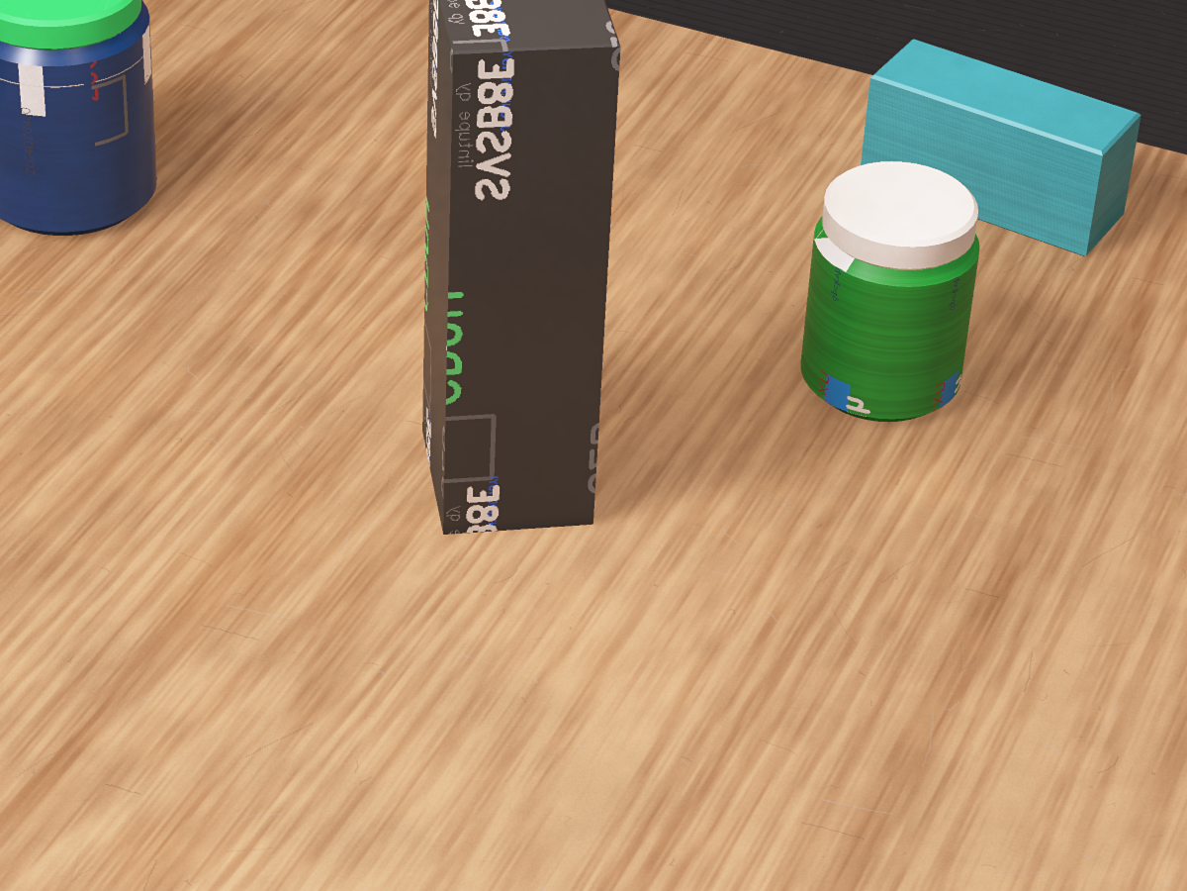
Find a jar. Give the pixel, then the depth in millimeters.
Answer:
(890, 291), 1311 millimeters

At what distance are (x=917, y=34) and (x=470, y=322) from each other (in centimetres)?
178.5

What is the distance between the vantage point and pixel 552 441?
4.143 ft

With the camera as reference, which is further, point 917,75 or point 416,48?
point 416,48

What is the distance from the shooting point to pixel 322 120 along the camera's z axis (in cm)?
153.5

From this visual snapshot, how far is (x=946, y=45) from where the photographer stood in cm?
292.6

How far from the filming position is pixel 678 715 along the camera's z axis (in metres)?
1.203

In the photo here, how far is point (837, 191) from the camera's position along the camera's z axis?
4.358 feet

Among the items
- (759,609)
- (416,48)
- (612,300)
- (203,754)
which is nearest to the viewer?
(203,754)

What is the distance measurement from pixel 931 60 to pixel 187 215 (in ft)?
1.170

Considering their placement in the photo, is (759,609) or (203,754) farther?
(759,609)

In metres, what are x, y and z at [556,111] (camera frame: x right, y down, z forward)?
(-0.014, -0.123, 1.170)

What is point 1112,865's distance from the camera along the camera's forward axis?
1149mm

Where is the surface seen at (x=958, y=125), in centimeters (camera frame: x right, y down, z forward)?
(17.0, -14.8, 146.7)

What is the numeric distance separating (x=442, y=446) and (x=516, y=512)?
43 mm

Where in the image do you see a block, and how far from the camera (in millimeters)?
(1006, 143), 1458 millimeters

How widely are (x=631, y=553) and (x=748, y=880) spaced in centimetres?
18.8

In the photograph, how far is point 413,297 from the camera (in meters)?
1.418

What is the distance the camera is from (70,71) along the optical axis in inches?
54.63
